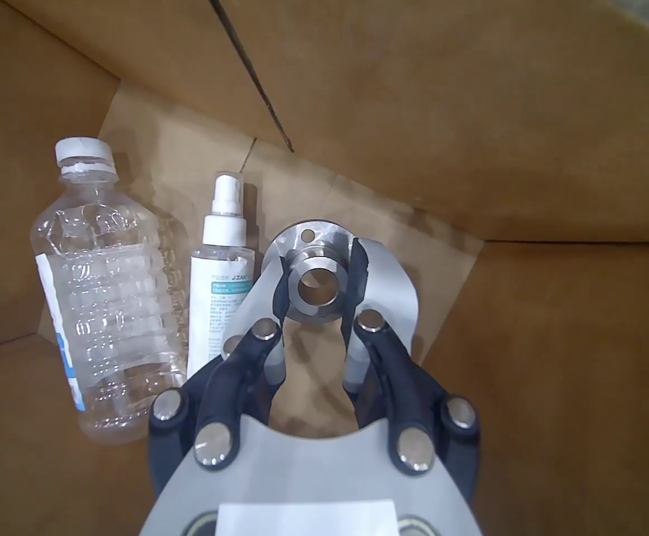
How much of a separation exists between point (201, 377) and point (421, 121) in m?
0.099

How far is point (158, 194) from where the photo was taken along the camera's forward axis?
0.190m

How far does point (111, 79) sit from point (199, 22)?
0.159 m

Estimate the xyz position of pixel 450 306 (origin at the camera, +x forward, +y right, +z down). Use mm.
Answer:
(185, 86, 27)

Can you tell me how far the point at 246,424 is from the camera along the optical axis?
6.3cm

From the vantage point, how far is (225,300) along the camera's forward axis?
5.75 inches

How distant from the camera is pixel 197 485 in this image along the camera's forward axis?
2.01 inches

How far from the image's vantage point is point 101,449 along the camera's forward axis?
15.6cm

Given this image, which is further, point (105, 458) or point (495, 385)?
point (105, 458)

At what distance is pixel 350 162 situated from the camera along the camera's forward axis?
144mm

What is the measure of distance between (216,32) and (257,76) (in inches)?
0.76

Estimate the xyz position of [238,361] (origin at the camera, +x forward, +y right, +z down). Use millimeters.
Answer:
(76, -25, 27)

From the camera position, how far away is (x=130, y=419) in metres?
0.148

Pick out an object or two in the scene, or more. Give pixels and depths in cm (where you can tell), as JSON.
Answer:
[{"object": "clear plastic bottle", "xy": [106, 308]}, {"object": "metal flanged ring", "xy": [315, 277]}, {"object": "white spray bottle", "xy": [221, 279], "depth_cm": 14.4}]

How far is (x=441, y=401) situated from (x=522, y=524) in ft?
0.177

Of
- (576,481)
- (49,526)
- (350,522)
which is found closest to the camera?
(350,522)

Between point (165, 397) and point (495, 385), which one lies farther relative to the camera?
point (495, 385)

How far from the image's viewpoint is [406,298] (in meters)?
0.097
